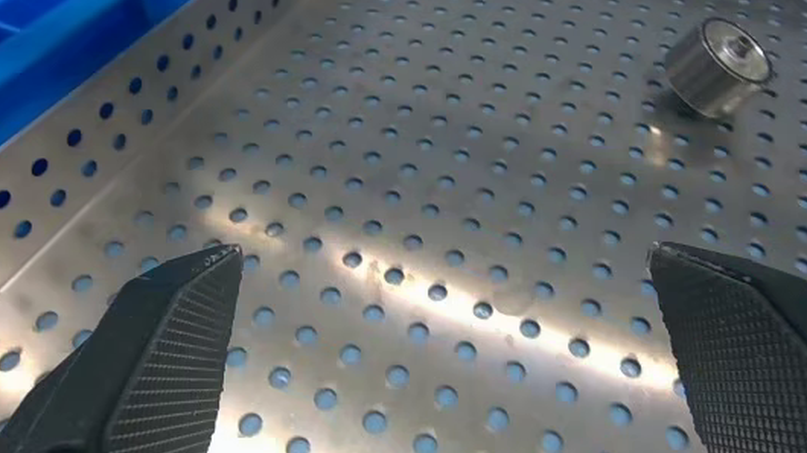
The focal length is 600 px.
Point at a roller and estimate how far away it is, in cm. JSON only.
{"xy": [716, 67], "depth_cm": 25.7}
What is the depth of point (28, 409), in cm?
6.0
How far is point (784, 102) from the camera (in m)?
0.286
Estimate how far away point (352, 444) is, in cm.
18.2
